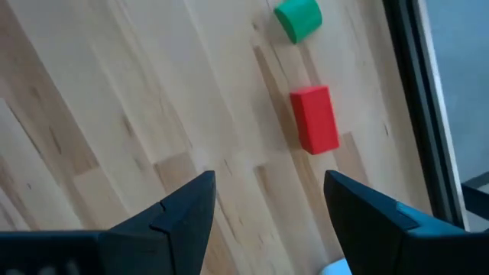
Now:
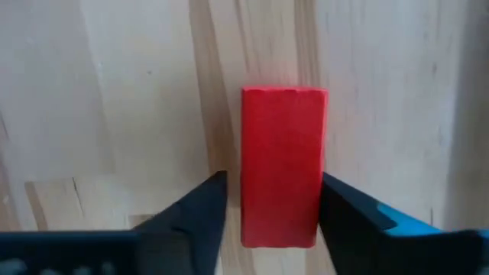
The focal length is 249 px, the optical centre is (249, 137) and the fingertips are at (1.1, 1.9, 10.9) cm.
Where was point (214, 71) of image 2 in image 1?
[274, 88]
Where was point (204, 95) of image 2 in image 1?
[273, 100]
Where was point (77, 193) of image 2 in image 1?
[227, 165]
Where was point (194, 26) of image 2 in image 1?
[262, 71]
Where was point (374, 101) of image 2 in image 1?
[345, 83]
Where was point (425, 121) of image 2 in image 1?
[368, 84]
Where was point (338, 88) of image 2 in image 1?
[329, 82]
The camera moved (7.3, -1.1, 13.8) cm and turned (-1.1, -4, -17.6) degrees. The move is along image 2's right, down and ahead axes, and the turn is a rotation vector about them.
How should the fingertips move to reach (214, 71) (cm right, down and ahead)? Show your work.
In image 1: (274, 88)
Lens distortion: small
Corrected for the turn = (274, 88) rotated by (1.1, 4, 17.6) degrees = (306, 95)
Parallax in x = 306 − 214 = 92 px
Pixels from centre = 306 − 249 = 57 px
Depth = (focal length × move right − pixels from centre × move ahead) ÷ parallax = (249 × 7.3 − 57 × 13.8) ÷ 92 = (1817.7 − 786.6) ÷ 92 = 1031.1 ÷ 92 = 11.2 cm
Right of the camera = (x − centre x) × depth ÷ focal length = (214 − 249) × 11.2 ÷ 249 = -1.6 cm
Down from the camera = (y − centre y) × depth ÷ focal length = (71 − 137) × 11.2 ÷ 249 = -3.0 cm
From the fingertips = (right, down, depth) − fingertips = (-1.6, -3.0, 11.2) − (1.1, 1.9, 10.9) = (-2.7, -4.9, 0.3) cm
Would closing now pinch that exact spot? no
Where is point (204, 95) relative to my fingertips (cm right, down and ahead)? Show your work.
In image 1: (273, 100)
Lens distortion: small
Corrected for the turn = (273, 100) rotated by (1.1, 4, 17.6) degrees = (301, 107)
Parallax in x = 301 − 204 = 97 px
Pixels from centre = 301 − 249 = 52 px
Depth = (focal length × move right − pixels from centre × move ahead) ÷ parallax = (249 × 7.3 − 52 × 13.8) ÷ 97 = (1817.7 − 717.6) ÷ 97 = 1100.1 ÷ 97 = 11.3 cm
Right of the camera = (x − centre x) × depth ÷ focal length = (204 − 249) × 11.3 ÷ 249 = -2.0 cm
Down from the camera = (y − centre y) × depth ÷ focal length = (95 − 137) × 11.3 ÷ 249 = -1.9 cm
From the fingertips = (right, down, depth) − fingertips = (-2.0, -1.9, 11.3) − (1.1, 1.9, 10.9) = (-3.1, -3.8, 0.4) cm
Would closing now pinch that exact spot? no
